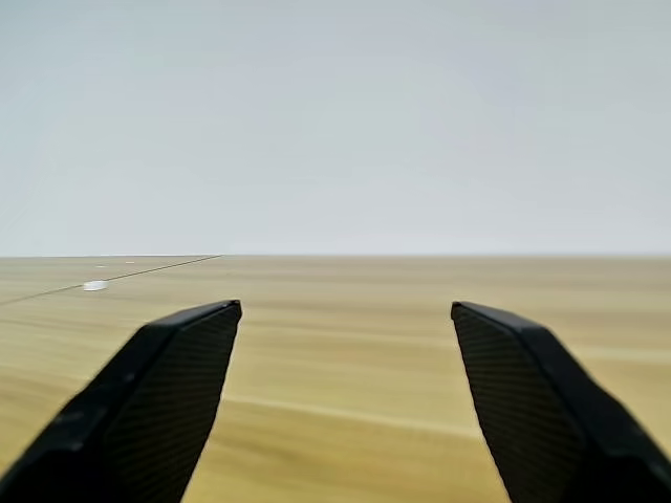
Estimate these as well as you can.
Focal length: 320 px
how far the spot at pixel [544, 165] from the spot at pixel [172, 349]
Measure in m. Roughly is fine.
0.57 meters

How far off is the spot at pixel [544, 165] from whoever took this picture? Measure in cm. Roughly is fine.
48 centimeters

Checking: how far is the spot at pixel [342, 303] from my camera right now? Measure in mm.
373 millimeters

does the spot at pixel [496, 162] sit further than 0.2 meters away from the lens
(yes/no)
Yes

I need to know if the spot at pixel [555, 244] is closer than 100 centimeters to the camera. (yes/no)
Yes

